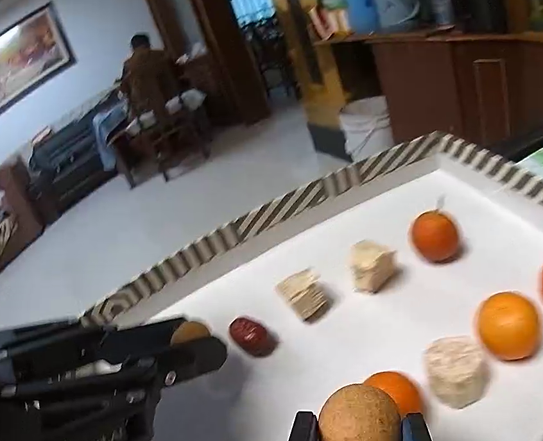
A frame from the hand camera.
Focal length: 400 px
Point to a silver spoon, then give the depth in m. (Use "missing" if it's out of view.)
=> missing
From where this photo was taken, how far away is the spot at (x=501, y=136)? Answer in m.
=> 1.32 metres
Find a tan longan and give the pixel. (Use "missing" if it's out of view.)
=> (x=360, y=428)
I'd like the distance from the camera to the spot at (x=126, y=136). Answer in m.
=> 3.34 metres
